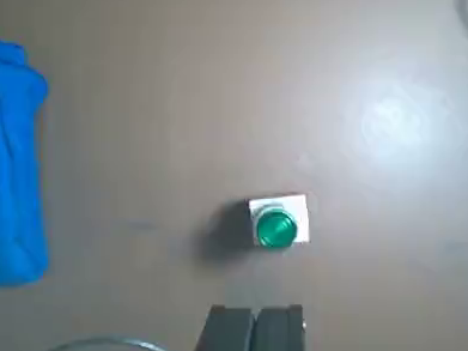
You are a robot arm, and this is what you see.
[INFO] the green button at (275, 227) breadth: 2.3 centimetres
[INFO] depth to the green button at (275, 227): 26.8 centimetres
